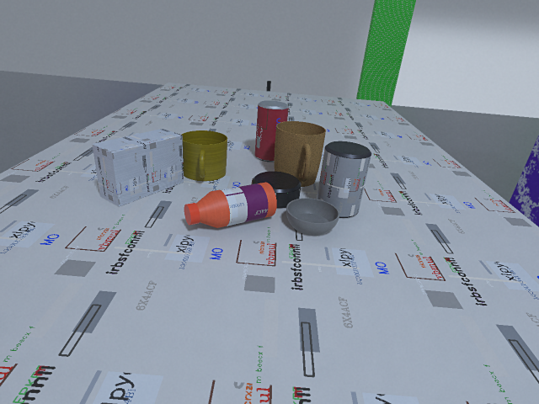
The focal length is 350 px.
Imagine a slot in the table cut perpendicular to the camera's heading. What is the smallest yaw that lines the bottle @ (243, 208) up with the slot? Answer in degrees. 30 degrees
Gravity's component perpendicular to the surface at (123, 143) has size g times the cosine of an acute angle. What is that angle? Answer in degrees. 0 degrees
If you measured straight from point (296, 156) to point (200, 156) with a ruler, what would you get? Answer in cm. 17 centimeters
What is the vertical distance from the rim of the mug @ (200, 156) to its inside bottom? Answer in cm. 6 centimeters
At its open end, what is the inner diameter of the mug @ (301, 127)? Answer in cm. 9 centimeters
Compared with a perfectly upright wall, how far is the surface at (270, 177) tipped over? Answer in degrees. 90 degrees
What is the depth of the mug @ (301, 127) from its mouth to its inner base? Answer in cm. 10 centimeters
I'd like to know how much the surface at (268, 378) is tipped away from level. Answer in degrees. 0 degrees
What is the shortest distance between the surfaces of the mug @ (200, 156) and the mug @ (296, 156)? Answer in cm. 9 centimeters
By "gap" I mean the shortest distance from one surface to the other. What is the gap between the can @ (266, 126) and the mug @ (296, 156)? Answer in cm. 4 centimeters
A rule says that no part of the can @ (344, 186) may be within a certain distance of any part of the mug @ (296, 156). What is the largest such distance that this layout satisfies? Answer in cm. 3 centimeters
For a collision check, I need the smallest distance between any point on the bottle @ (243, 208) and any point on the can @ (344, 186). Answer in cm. 9 centimeters
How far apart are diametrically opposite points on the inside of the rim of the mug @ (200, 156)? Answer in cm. 9 centimeters
